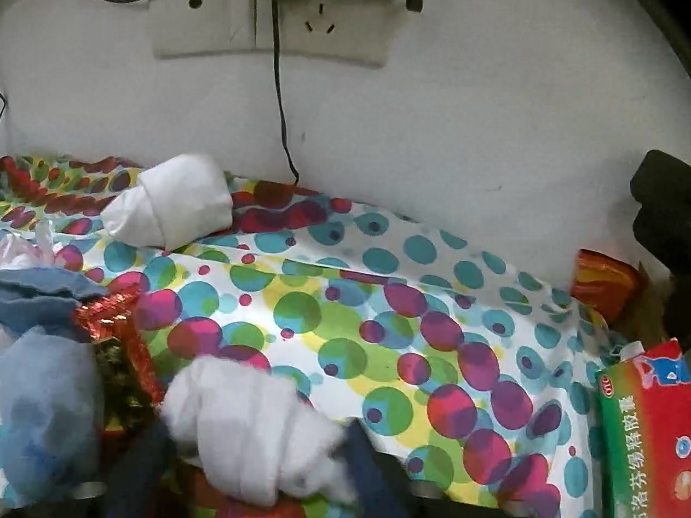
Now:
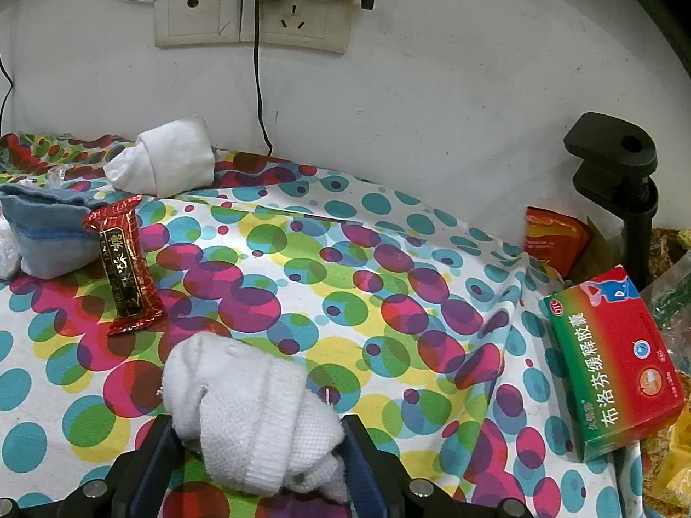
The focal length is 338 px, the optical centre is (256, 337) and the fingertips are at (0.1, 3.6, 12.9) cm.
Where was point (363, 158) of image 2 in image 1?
[404, 190]
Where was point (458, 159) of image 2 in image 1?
[509, 194]
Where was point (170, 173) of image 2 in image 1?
[178, 222]
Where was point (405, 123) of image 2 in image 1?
[454, 151]
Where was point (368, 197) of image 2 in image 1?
[411, 242]
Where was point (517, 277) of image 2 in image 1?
[569, 347]
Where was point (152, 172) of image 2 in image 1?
[157, 223]
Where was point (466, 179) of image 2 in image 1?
[516, 216]
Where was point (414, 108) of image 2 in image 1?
[465, 133]
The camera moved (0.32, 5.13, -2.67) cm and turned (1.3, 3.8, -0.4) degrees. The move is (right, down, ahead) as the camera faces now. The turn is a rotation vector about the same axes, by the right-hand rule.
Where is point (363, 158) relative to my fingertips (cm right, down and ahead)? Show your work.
In image 1: (404, 190)
Lens distortion: too large to triangulate
Depth ≈ 24.4 cm
Right of the camera ≈ 9.0 cm
Down from the camera ≈ -14.9 cm
Offset = (right, down, depth) - fingertips = (9.0, -14.9, 24.4) - (0.1, 3.6, 12.9) = (8.9, -18.5, 11.5) cm
Is that point where the fingertips would close? no
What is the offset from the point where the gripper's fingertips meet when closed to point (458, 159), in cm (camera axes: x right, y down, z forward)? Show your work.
In image 1: (509, 194)
Lens distortion: too large to triangulate
Depth ≈ 21.0 cm
Right of the camera ≈ 16.4 cm
Down from the camera ≈ -14.5 cm
Offset = (right, down, depth) - fingertips = (16.4, -14.5, 21.0) - (0.1, 3.6, 12.9) = (16.3, -18.1, 8.1) cm
Is that point where the fingertips would close? no
